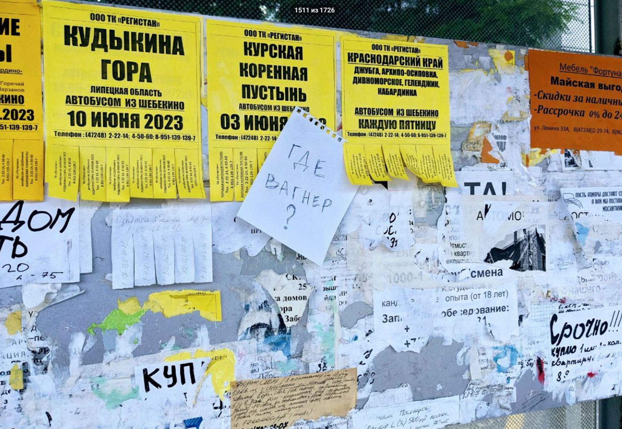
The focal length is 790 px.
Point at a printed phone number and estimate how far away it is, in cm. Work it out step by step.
Location: (125, 135)
Edge pixels: (54, 134), (196, 137)
Size in the image = √((196 − 54)² + (137 − 134)²) = 142 px
Real size ≈ 20.7 cm
Distance from the camera = focal length × real size ÷ size in the image = 790 × 20.7 ÷ 142 = 115.2 cm
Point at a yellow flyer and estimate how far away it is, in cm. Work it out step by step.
Location: (260, 94)
Edge pixels: (211, 199), (294, 28)
Size in the image = √((294 − 211)² + (199 − 28)²) = 190 px
Real size ≈ 29.3 cm
Distance from the camera = focal length × real size ÷ size in the image = 790 × 29.3 ÷ 190 = 121.8 cm
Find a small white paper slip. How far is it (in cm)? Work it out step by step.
Location: (301, 187)
Edge pixels: (293, 250), (311, 115)
Size in the image = √((311 − 293)² + (250 − 115)²) = 136 px
Real size ≈ 21.3 cm
Distance from the camera = focal length × real size ÷ size in the image = 790 × 21.3 ÷ 136 = 123.7 cm
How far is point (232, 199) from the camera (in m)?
1.220
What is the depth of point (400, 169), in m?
1.292
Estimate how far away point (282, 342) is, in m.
1.254
